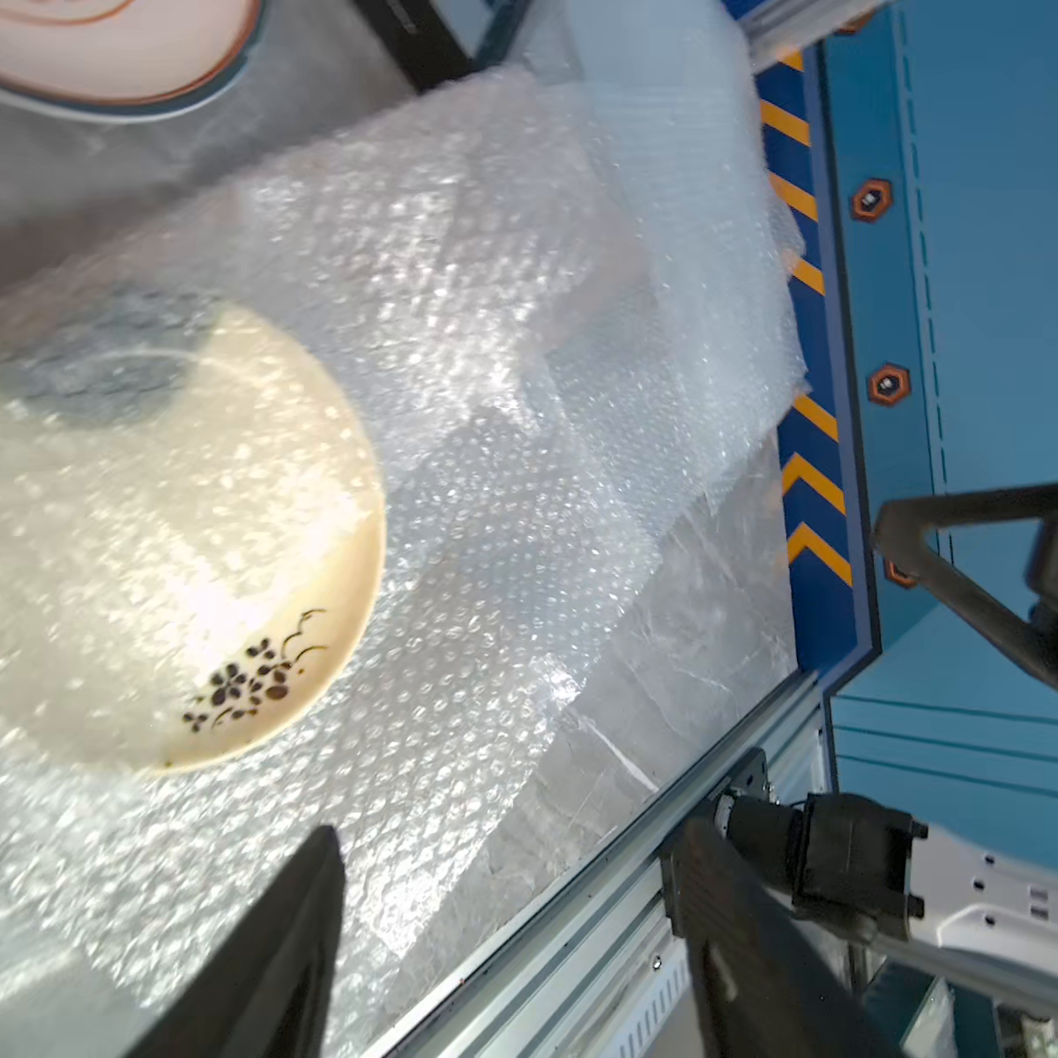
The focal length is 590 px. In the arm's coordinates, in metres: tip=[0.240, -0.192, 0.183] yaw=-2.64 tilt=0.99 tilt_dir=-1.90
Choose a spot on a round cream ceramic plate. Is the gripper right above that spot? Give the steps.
Round cream ceramic plate: at (127, 512)
Where the gripper would land: (158, 722)
Gap right in the picture ≈ -0.014 m
Gap up in the picture ≈ 0.067 m
Picture right, in the arm's axes = (cos(yaw), sin(yaw)) = (cos(-2.64), sin(-2.64)) = (-0.877, -0.481)
Picture up, in the arm's axes = (-sin(yaw), cos(yaw)) = (0.481, -0.877)
Move = gap right × picture right + gap up × picture up = -0.014 × (-0.877, -0.481) + 0.067 × (0.481, -0.877) = (0.045, -0.052) m
New position = tip + move = (0.240, -0.192) + (0.045, -0.052) = (0.285, -0.244) m
Distance to move = √(0.045² + (-0.052)²) = 0.069 m
Lined up (within 0.02 m)? 0.069 ≥ 0.02, so no
